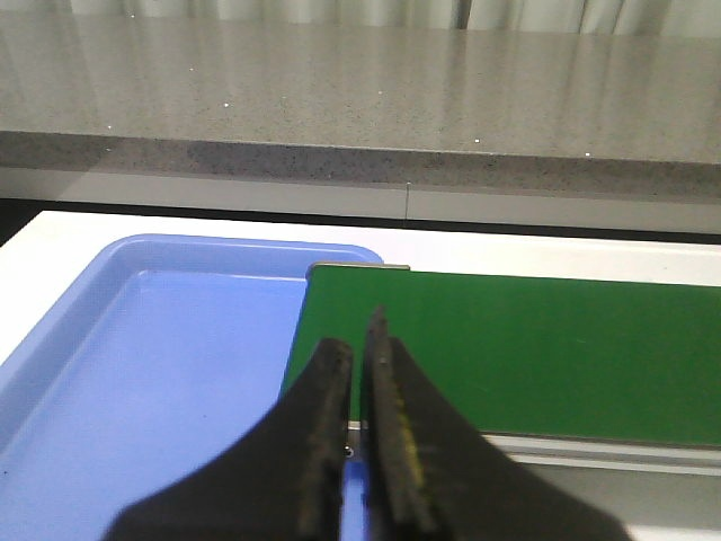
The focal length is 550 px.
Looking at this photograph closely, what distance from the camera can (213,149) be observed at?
0.588m

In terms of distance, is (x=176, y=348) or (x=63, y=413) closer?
(x=63, y=413)

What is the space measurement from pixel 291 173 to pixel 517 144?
0.796 ft

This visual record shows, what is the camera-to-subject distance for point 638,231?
603 mm

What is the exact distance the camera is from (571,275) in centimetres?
54.0

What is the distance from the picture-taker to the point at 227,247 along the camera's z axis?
1.721ft

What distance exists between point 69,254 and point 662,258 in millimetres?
604

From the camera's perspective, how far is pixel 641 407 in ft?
1.043

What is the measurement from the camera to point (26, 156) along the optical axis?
2.001 ft

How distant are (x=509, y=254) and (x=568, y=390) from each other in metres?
0.259

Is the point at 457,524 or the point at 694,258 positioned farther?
the point at 694,258

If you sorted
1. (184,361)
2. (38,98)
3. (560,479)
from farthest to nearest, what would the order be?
(38,98)
(184,361)
(560,479)

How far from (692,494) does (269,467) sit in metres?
0.373

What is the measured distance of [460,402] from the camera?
329mm

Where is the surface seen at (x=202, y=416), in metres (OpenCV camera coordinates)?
(-0.112, 0.120, 0.389)

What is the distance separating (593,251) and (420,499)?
0.565 metres

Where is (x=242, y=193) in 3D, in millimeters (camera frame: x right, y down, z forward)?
(-133, -58, 618)

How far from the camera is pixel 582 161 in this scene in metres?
0.559

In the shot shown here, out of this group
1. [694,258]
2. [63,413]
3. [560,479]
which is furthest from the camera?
[694,258]

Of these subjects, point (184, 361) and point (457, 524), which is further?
point (184, 361)

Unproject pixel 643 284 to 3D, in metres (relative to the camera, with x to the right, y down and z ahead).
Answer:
(0.212, 0.029, 0.419)

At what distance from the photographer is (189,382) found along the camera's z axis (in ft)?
1.364

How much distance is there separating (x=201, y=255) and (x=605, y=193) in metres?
0.415
